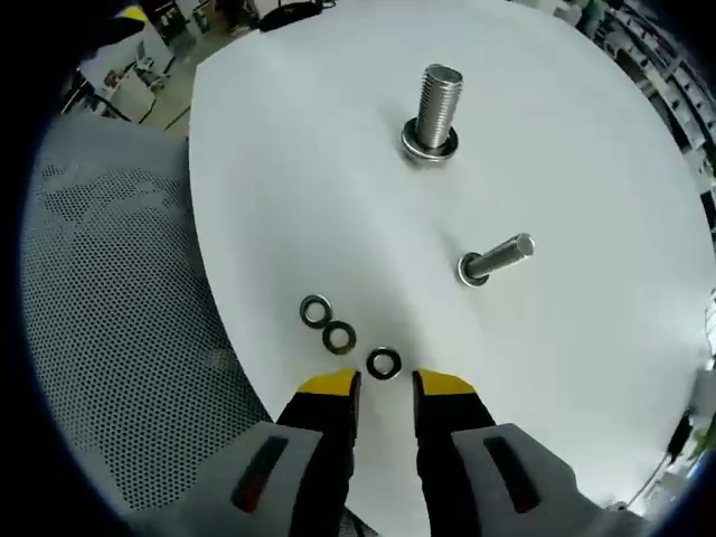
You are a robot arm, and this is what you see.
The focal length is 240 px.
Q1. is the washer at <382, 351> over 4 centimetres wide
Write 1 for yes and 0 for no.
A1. 0

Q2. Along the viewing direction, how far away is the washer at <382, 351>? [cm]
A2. The camera is 12.9 centimetres from the washer at <382, 351>.

